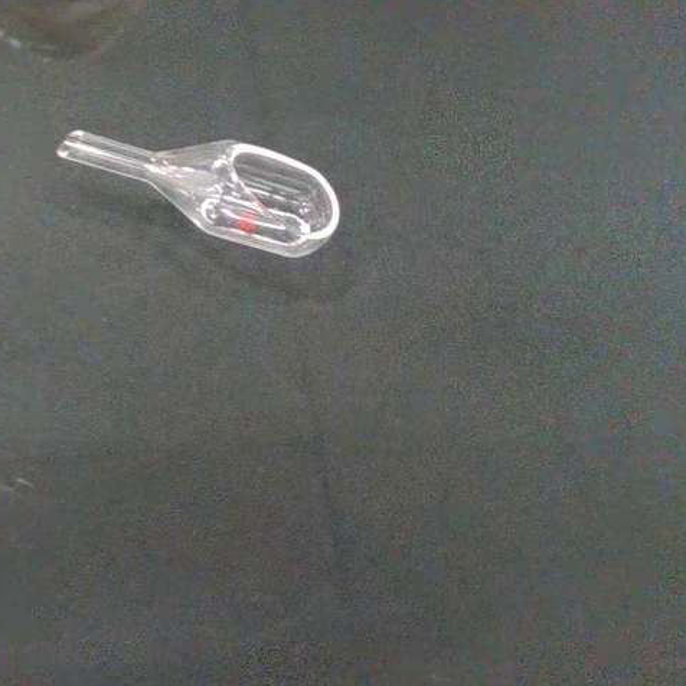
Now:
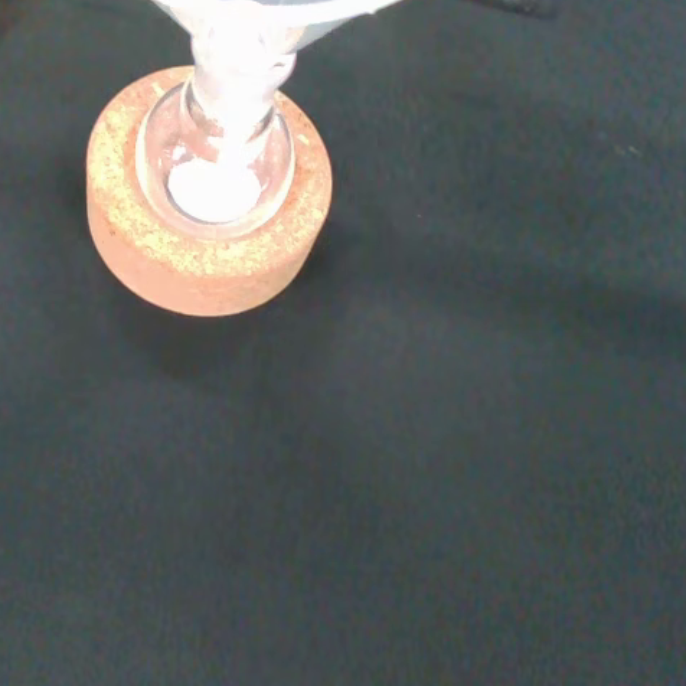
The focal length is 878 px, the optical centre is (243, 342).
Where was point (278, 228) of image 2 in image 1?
out of view
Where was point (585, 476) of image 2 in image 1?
out of view
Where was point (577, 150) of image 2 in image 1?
out of view
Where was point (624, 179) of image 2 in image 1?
[3, 528]
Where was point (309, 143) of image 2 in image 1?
out of view
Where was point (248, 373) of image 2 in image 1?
out of view
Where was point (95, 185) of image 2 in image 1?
out of view
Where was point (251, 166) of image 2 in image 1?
out of view
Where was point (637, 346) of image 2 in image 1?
out of view
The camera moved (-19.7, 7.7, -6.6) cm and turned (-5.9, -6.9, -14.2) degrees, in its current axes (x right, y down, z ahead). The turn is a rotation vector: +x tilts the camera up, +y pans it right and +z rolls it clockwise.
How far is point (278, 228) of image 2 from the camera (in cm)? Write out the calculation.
In image 1: out of view, so can't triangulate
Depth by eye: about 27.7 cm
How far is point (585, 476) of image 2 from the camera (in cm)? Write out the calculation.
In image 1: out of view, so can't triangulate
Depth by eye: about 29.6 cm
